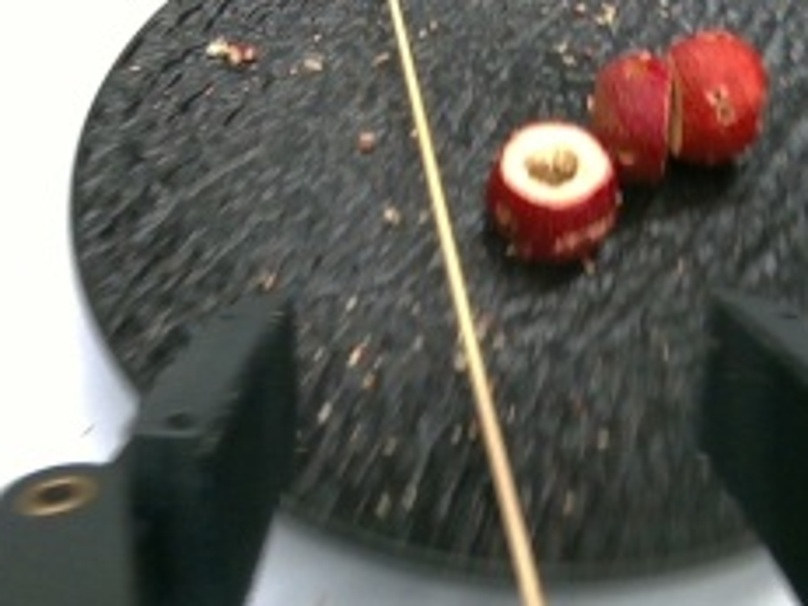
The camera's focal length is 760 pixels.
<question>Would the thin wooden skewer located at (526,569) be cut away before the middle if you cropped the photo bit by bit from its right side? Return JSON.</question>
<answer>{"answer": "yes"}</answer>
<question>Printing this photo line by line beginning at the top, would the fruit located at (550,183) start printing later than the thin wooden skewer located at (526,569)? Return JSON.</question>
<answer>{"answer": "no"}</answer>
